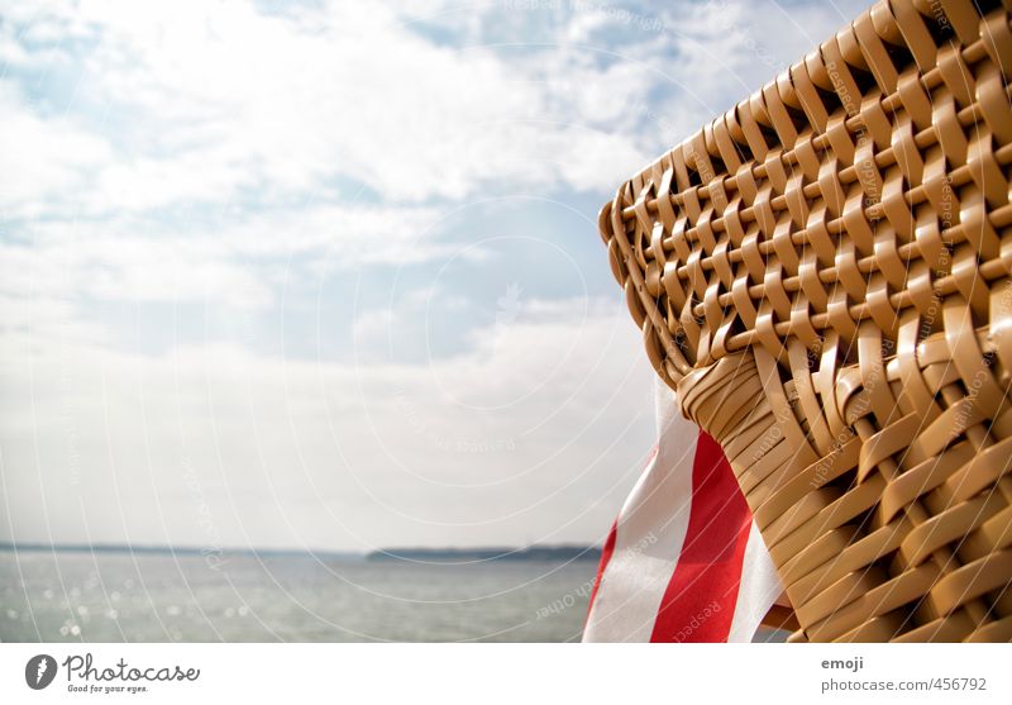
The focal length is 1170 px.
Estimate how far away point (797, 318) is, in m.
0.934
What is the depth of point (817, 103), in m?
0.926
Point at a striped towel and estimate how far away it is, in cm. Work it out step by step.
Location: (682, 548)
Opposite edges: (672, 394), (674, 639)
Apparent size = √((674 - 672)² + (639 - 394)²) = 245 px
Physical size ≈ 24.0 cm
Depth = focal length · physical size / apparent size = 1170 · 24.0 / 245 = 114.6 cm
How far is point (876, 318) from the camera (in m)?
0.876
